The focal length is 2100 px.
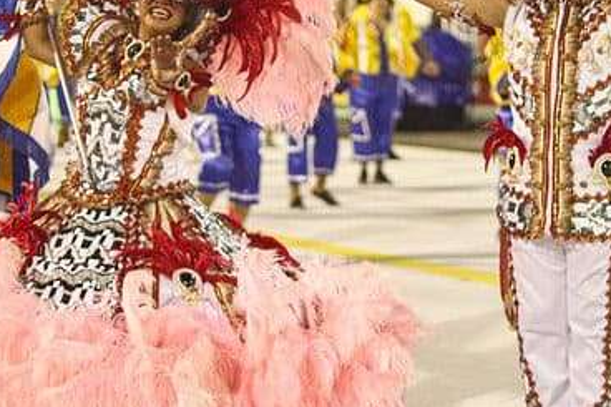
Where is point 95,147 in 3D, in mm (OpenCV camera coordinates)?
(-658, -177, 6586)

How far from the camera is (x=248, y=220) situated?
48.1ft

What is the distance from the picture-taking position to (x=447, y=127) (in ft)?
88.2

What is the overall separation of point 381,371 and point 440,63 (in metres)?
20.9

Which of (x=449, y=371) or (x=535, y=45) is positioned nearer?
(x=535, y=45)

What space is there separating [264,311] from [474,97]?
22627 millimetres

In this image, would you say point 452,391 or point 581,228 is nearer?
point 581,228

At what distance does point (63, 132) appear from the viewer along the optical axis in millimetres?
21512

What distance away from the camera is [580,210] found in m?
6.18

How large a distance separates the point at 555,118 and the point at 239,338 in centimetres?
113

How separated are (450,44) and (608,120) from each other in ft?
71.0

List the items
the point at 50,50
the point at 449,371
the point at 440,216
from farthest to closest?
1. the point at 440,216
2. the point at 449,371
3. the point at 50,50

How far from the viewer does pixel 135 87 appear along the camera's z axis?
21.6 ft

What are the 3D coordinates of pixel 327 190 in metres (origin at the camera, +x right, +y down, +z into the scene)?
(0.18, -0.11, 16.85)

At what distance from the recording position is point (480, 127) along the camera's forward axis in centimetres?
2732

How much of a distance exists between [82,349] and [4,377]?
23 centimetres

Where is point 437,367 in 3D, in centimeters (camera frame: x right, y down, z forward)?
(54, 67, 862)

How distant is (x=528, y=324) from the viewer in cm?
632

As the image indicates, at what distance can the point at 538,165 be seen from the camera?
6232 millimetres

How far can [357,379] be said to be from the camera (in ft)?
19.8

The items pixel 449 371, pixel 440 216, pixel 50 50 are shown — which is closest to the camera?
pixel 50 50

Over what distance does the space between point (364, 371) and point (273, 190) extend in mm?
11510

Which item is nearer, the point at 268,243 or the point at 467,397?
the point at 268,243
